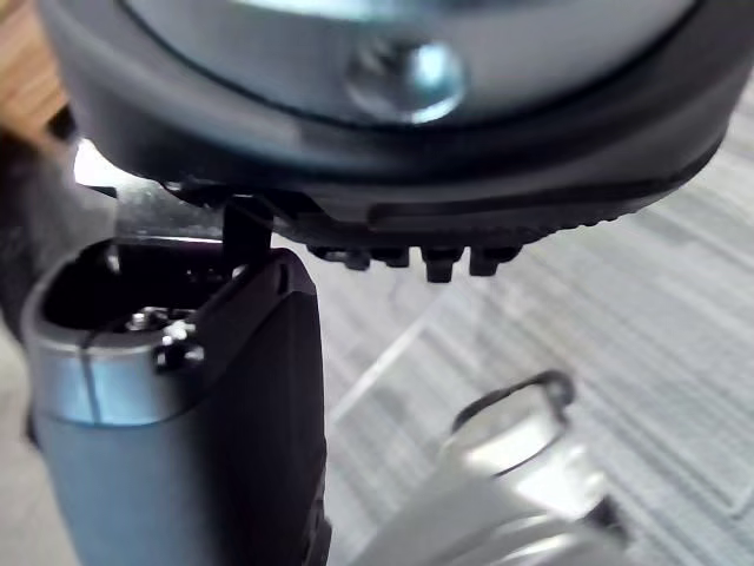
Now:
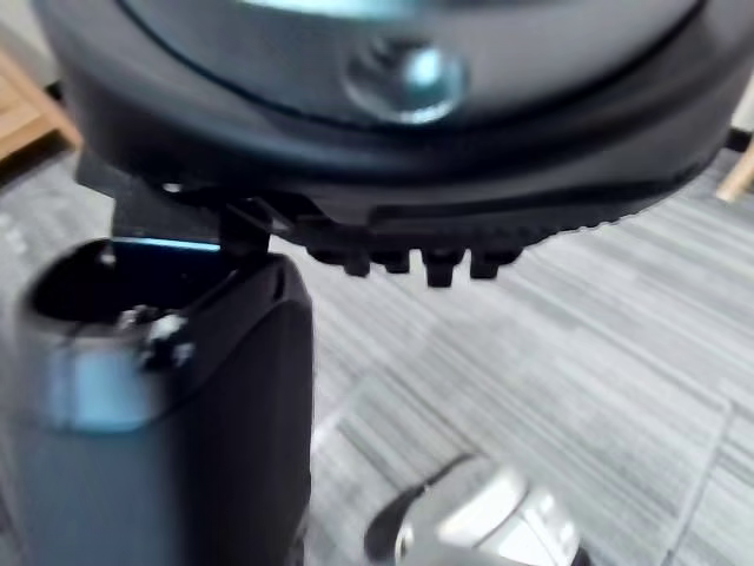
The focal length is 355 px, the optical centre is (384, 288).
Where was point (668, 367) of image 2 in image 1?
out of view
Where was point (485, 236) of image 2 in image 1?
on the gripper
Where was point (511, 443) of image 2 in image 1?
[600, 378]
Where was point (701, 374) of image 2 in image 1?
out of view
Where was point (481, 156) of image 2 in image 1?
on the gripper
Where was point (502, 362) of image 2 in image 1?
[600, 294]
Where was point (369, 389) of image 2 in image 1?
[450, 313]
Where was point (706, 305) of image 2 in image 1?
out of view
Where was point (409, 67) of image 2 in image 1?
moved
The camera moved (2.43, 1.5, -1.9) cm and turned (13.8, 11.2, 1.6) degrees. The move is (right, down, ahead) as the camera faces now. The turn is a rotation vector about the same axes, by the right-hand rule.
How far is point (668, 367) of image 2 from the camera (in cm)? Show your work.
Same point in image 1: out of view, so can't triangulate
Estimated depth ≈ 61.3 cm
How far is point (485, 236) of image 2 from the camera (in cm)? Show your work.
Same point in image 1: it moves with the camera, so can't triangulate
Estimated depth ≈ 7.6 cm
